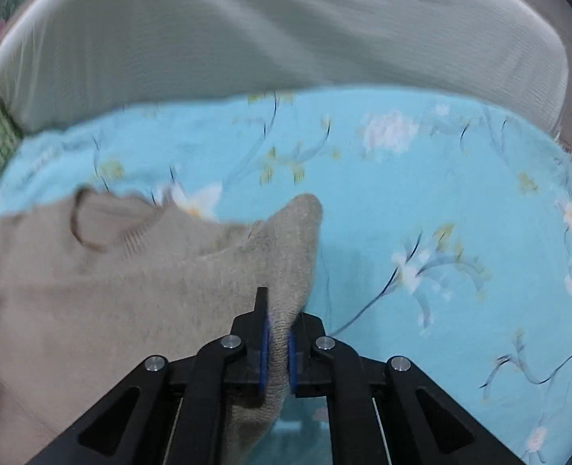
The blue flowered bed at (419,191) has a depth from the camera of 8 inches.
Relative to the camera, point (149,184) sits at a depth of 9 inches.
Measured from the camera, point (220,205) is 8 inches away.
